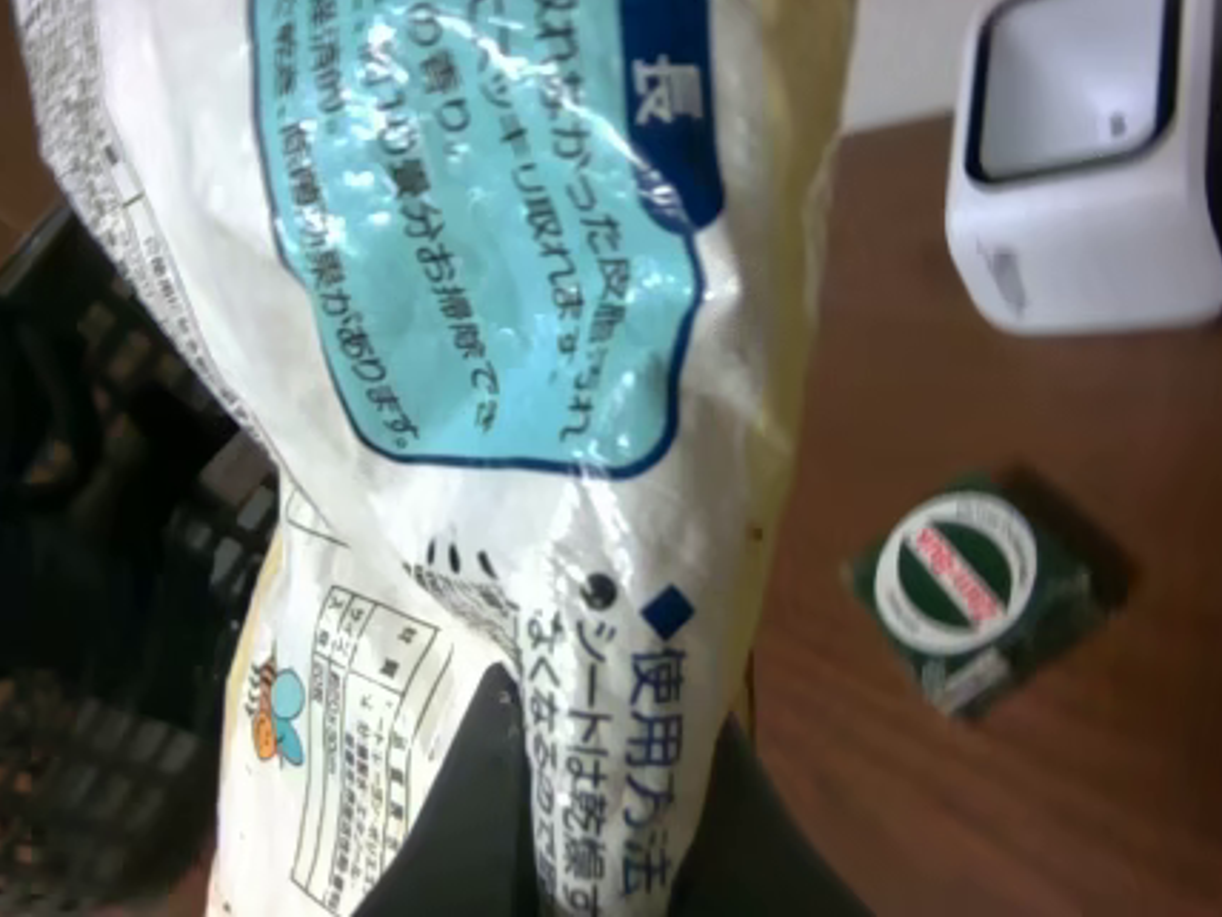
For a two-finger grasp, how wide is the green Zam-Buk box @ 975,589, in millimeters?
60 millimeters.
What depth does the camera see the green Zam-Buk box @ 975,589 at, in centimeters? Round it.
30 centimeters.
